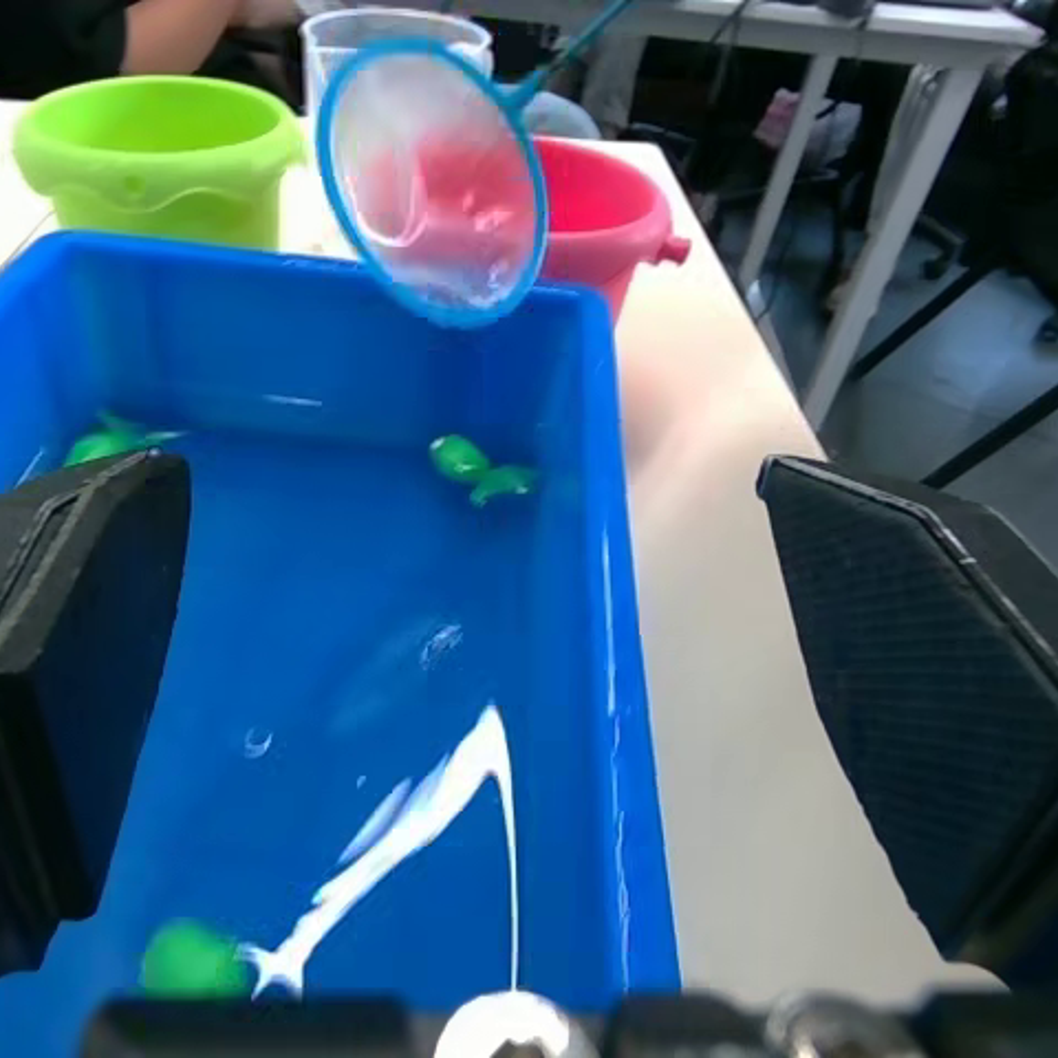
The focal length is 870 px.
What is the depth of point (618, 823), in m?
0.140
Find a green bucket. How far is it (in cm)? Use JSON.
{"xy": [122, 126], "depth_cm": 38.7}
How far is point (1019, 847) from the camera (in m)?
0.061
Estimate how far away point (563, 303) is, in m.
0.268
